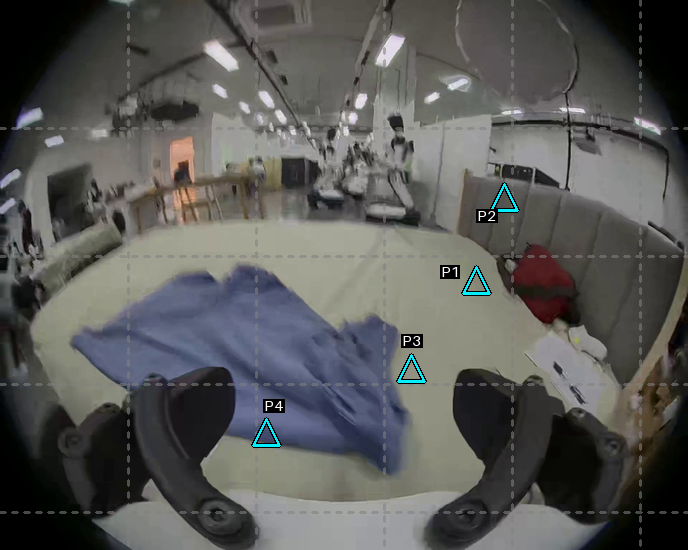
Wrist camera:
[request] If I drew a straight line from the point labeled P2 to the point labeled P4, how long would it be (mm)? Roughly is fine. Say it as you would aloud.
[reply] One thousand thirty-seven millimetres
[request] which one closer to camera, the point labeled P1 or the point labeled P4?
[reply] The point labeled P4
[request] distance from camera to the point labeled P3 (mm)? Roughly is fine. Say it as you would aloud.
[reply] Three hundred six millimetres
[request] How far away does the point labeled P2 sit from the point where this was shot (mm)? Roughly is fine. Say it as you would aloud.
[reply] Six hundred forty-two millimetres
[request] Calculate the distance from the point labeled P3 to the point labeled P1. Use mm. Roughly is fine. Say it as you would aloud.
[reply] Four hundred sixty-four millimetres
